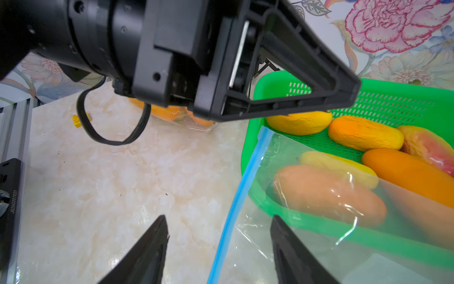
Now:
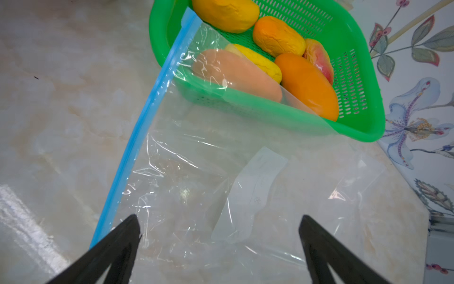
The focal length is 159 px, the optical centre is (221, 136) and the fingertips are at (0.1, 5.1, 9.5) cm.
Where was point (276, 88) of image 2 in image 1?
[375, 202]
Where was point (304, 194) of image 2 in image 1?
out of view
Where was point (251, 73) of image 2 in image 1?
[336, 189]
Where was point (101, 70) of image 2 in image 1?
[202, 184]
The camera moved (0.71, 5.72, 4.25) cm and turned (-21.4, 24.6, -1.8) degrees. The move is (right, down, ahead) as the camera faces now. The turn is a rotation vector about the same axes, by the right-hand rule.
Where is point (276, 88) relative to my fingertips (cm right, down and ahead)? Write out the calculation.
Match in image 1: (375, 202)
Lens distortion: small, but non-square pixels can throw off triangulation
Depth by eye: about 22.8 cm
Right of the camera: about 7.9 cm
Down from the camera: about -6.4 cm
From the fingertips = (right, down, depth) - fingertips = (7.9, -6.4, 22.8) - (0.1, 5.1, 9.5) = (7.8, -11.5, 13.3) cm
Between the fingers? no
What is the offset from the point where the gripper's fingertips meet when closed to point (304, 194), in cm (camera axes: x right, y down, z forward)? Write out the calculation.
Match in image 1: out of view, so can't triangulate
Depth by eye: about 29.1 cm
Right of the camera: about 15.3 cm
Down from the camera: about 9.9 cm
From the fingertips = (right, down, depth) - fingertips = (15.3, 9.9, 29.1) - (0.1, 5.1, 9.5) = (15.2, 4.8, 19.6) cm
Between the fingers? no
